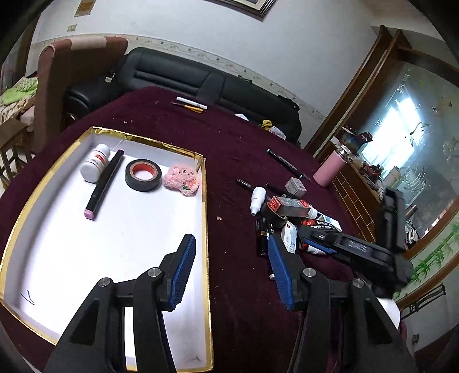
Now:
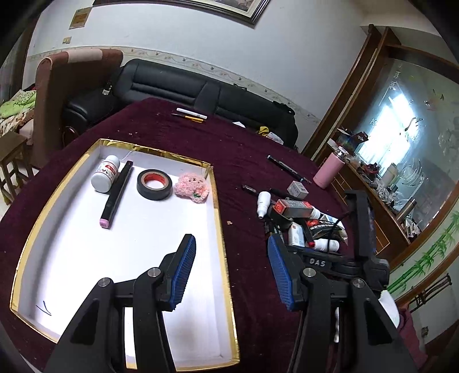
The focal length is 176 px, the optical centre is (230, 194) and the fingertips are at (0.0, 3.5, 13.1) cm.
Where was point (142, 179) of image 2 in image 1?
[131, 169]
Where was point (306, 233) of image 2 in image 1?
[300, 234]
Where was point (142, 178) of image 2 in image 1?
[131, 169]
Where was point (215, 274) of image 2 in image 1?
[197, 273]
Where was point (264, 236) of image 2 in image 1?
[255, 234]
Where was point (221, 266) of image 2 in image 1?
[203, 264]
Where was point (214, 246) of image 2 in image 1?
[199, 242]
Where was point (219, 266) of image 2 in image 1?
[201, 265]
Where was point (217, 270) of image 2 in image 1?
[199, 269]
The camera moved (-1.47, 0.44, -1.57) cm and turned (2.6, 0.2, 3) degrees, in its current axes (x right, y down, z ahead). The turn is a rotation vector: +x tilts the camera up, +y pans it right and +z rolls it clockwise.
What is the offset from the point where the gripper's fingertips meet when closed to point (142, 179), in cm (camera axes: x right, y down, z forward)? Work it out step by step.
In image 1: (131, 169)
Lens distortion: too large to triangulate
Depth ≈ 25.2 cm
Right of the camera ≈ -13.8 cm
Down from the camera ≈ -2.3 cm
From the fingertips = (right, down, depth) - fingertips = (-13.8, -2.3, 25.2) - (0.0, 3.5, 13.1) = (-13.8, -5.8, 12.1) cm
Would closing now pinch that exact spot? no
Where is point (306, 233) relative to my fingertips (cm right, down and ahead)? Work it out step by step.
In image 1: (300, 234)
Lens distortion: small
Corrected for the turn = (300, 234) rotated by (-2.6, -0.2, -3) degrees = (302, 239)
Parallax in y = 239 - 233 = 6 px, too small to triangulate
Depth ≈ 32.9 cm
Right of the camera ≈ 15.4 cm
Down from the camera ≈ 8.0 cm
From the fingertips = (right, down, depth) - fingertips = (15.4, 8.0, 32.9) - (0.0, 3.5, 13.1) = (15.4, 4.5, 19.8) cm
Would closing now pinch that exact spot? no
